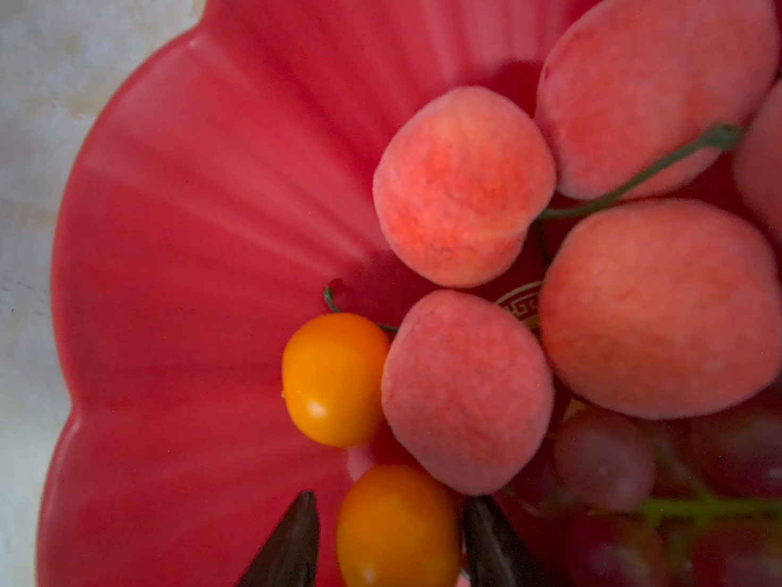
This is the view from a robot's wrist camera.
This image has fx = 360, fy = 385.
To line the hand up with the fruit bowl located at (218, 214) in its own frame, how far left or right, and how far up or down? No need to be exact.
0.05 metres to the left; 0.06 metres up
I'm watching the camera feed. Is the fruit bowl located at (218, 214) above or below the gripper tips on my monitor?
above
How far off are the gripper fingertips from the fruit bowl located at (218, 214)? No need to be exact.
0.09 metres
